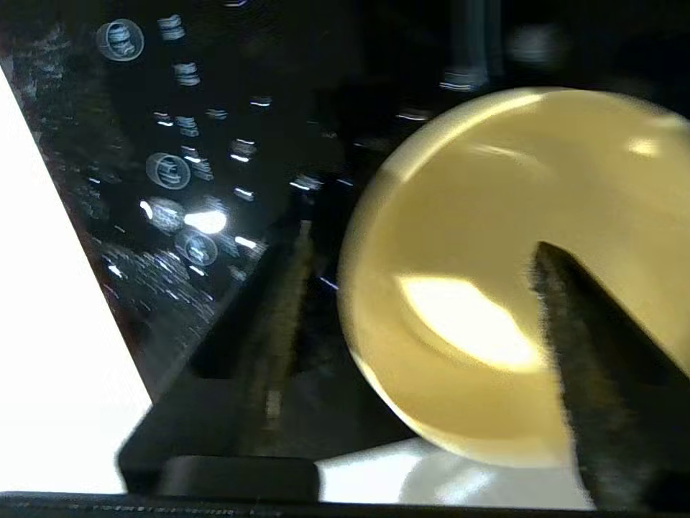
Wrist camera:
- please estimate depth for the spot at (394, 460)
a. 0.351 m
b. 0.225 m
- b.
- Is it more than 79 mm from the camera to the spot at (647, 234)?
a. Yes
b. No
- a.
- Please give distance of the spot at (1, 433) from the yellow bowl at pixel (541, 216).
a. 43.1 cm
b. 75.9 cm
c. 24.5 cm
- c.
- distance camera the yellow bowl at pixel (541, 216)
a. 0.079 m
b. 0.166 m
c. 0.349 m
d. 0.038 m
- b.
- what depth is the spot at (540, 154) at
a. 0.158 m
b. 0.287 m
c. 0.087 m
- a.
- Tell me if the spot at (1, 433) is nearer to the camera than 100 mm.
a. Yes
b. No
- b.
